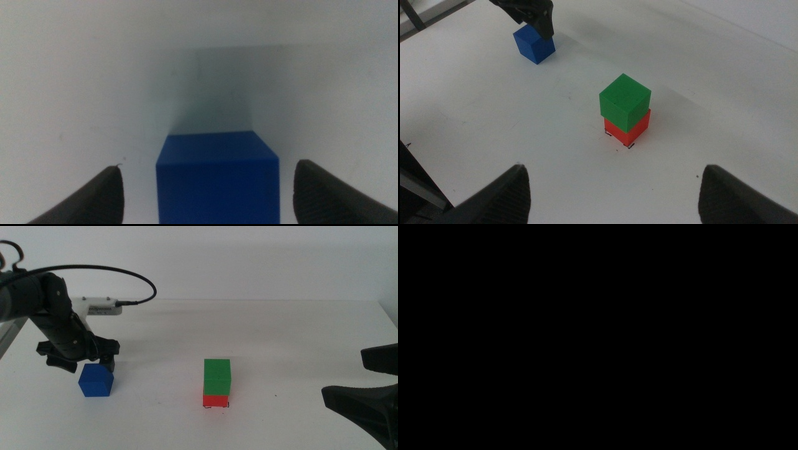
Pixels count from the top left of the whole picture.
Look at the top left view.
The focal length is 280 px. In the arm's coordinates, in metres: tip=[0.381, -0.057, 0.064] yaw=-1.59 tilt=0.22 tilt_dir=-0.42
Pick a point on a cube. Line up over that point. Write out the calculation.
Cube: pixel (217, 177)
Where the gripper would land: (208, 185)
Error right in the image ≈ 0.003 m
Error up in the image ≈ 0.004 m
Image right, in the arm's axes = (cos(yaw), sin(yaw)) = (cos(-1.59), sin(-1.59)) = (-0.019, -1.000)
Image up, in the arm's axes = (-sin(yaw), cos(yaw)) = (1.000, -0.019)
Move = error right × image right + error up × image up = 0.003 × (-0.019, -1.000) + 0.004 × (1.000, -0.019) = (0.004, -0.003) m
New position = tip + move = (0.381, -0.057) + (0.004, -0.003) = (0.385, -0.060) m
Distance to move = √(0.004² + (-0.003)²) = 0.005 m
Lined up before the move (within 0.02 m)? 0.005 < 0.02, so yes
